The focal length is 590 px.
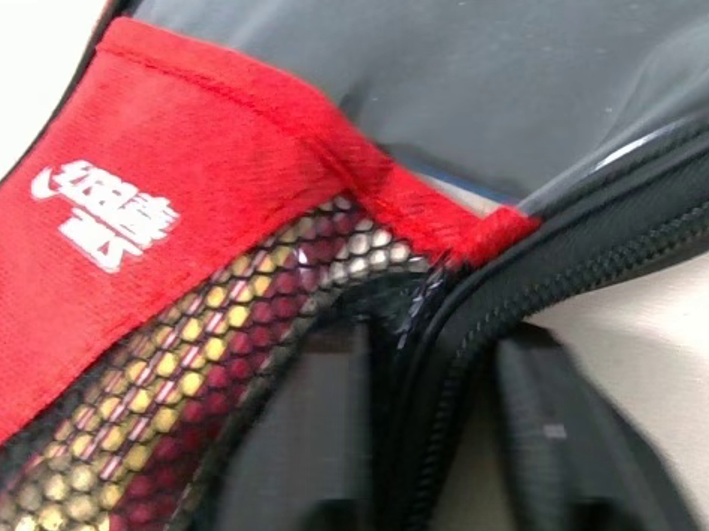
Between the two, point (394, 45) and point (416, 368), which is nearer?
point (416, 368)

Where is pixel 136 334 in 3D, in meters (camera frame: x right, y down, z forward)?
(-0.032, 0.010, 0.086)

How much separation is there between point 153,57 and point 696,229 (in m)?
0.101

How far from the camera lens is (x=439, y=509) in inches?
3.22

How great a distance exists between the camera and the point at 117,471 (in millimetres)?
79

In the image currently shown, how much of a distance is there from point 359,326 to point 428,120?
0.139 feet

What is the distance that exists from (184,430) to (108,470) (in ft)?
0.037

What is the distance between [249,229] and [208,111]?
0.026 metres

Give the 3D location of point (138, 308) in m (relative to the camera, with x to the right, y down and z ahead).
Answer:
(-0.032, 0.006, 0.088)

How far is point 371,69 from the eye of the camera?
11.5 cm

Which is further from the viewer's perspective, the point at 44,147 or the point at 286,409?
the point at 44,147

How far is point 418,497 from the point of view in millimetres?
80

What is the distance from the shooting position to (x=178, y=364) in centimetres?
8.4

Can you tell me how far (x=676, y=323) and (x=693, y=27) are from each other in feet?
0.167

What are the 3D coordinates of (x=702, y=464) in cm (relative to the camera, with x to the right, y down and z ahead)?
(4.9, 2.8, 8.1)

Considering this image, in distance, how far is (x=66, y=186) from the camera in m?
0.117

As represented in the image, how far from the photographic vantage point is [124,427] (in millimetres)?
81

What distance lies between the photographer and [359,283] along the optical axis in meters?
0.091

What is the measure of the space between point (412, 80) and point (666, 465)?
78 millimetres

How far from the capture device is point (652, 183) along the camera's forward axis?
0.267 feet

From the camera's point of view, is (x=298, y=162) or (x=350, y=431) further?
(x=298, y=162)
